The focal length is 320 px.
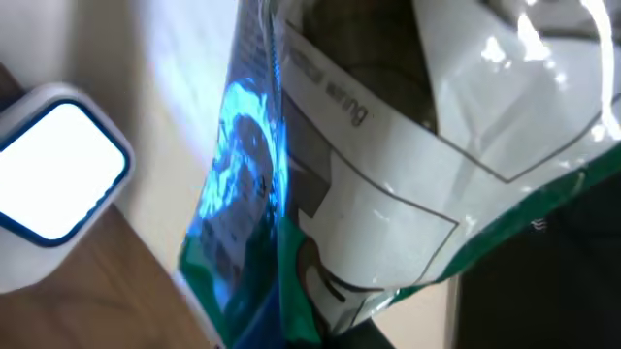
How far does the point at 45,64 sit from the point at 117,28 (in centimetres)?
7.9

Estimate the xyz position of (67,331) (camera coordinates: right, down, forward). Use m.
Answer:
(-0.211, 0.139, 0.273)

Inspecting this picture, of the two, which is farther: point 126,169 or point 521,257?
point 521,257

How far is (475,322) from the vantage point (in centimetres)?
43.2

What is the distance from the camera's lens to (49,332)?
0.26m

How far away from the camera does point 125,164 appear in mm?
254

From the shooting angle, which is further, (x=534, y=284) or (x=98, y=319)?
(x=534, y=284)

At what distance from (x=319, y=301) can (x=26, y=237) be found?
0.22 meters

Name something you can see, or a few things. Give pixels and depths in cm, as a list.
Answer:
- white barcode scanner (58, 179): 21.1 cm

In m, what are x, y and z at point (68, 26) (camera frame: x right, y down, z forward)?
(-0.184, -0.113, 0.240)

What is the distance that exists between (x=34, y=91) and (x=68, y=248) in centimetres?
10.8

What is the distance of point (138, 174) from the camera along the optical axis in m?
0.33

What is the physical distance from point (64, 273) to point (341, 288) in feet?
1.04

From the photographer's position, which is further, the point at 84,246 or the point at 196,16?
the point at 84,246

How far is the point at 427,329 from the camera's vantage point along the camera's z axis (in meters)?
0.47

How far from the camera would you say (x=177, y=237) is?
15.21 inches

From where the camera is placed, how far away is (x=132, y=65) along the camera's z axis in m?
0.26

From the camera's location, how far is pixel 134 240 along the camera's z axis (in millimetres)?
364
